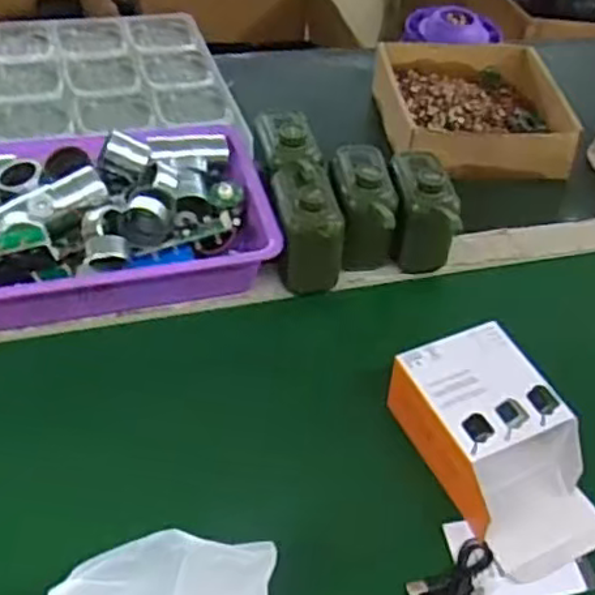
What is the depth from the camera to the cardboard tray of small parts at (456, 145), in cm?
95.1
